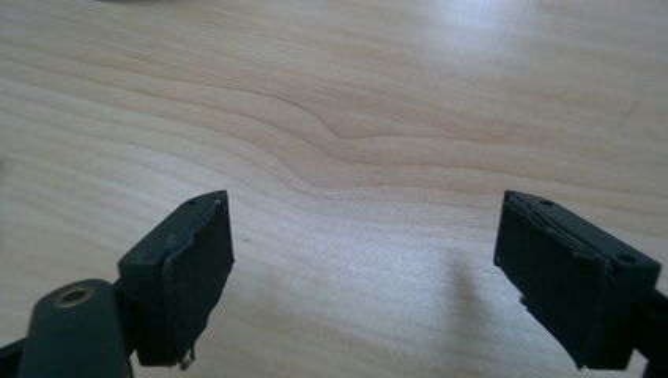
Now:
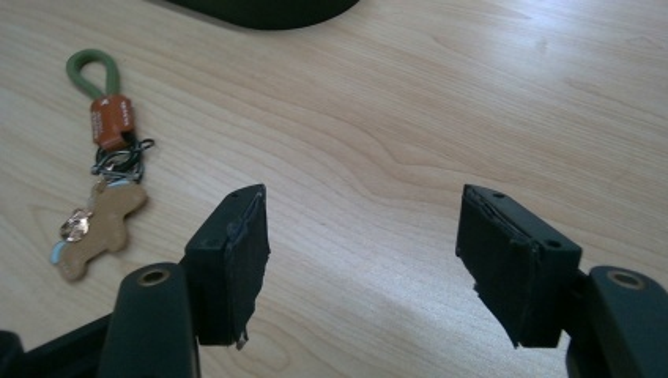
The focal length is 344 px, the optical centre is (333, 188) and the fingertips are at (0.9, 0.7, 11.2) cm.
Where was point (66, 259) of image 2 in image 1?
out of view
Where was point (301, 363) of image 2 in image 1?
out of view
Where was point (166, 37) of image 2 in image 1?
[17, 21]
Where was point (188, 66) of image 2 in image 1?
[48, 55]
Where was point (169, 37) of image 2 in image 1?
[22, 20]
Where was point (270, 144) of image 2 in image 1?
[165, 140]
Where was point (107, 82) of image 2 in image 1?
out of view
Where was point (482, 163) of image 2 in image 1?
[453, 121]
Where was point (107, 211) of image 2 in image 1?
out of view
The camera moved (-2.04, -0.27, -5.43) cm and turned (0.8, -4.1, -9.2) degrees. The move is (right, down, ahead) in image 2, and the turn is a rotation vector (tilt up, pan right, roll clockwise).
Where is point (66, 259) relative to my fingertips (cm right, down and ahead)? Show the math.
Same point in image 1: out of view, so can't triangulate
Estimated depth ≈ 17.8 cm
Right of the camera ≈ -14.0 cm
Down from the camera ≈ 3.7 cm
From the fingertips = (right, down, depth) − fingertips = (-14.0, 3.7, 17.8) − (0.9, 0.7, 11.2) = (-14.9, 3.0, 6.6) cm
Is that point where the fingertips would close? no
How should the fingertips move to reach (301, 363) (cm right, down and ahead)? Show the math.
Same point in image 1: out of view, so can't triangulate
Estimated depth ≈ 15.3 cm
Right of the camera = (x − centre x) × depth ÷ focal length = (301 − 333) × 15.3 ÷ 344 = -1.4 cm
Down from the camera = (y − centre y) × depth ÷ focal length = (363 − 188) × 15.3 ÷ 344 = 7.8 cm
From the fingertips = (right, down, depth) − fingertips = (-1.4, 7.8, 15.3) − (0.9, 0.7, 11.2) = (-2.3, 7.1, 4.1) cm
Is that point where the fingertips would close? no
